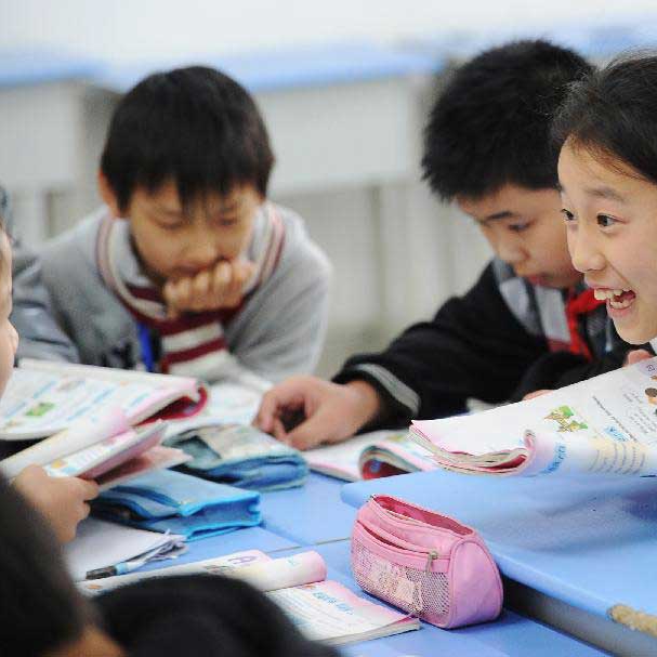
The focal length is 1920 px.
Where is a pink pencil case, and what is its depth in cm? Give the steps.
Pixel: (424, 563)
Endpoints: (355, 522), (500, 609)
Span in the image = √((500 − 355)² + (609 − 522)²) = 169 px
Real span ≈ 14.3 cm
Depth = focal length × real span ÷ span in the image = 1920 × 14.3 ÷ 169 = 162.5 cm
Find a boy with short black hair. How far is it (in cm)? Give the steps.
Pixel: (509, 291)
Endpoints: (402, 424), (570, 51)
Span in the image = √((570 − 402)² + (424 − 51)²) = 409 px
Real span ≈ 48.4 cm
Depth = focal length × real span ÷ span in the image = 1920 × 48.4 ÷ 409 = 227.2 cm
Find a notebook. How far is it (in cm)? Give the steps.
Pixel: (291, 595)
Endpoints: (80, 582), (418, 621)
Span in the image = √((418 − 80)² + (621 − 582)²) = 340 px
Real span ≈ 29.4 cm
Depth = focal length × real span ÷ span in the image = 1920 × 29.4 ÷ 340 = 166.0 cm
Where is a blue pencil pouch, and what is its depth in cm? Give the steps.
Pixel: (179, 504)
Endpoints: (94, 500), (259, 511)
Span in the image = √((259 − 94)² + (511 − 500)²) = 165 px
Real span ≈ 16.7 cm
Depth = focal length × real span ÷ span in the image = 1920 × 16.7 ÷ 165 = 194.3 cm
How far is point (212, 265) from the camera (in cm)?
267.8
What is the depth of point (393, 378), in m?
2.364
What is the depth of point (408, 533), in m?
1.647
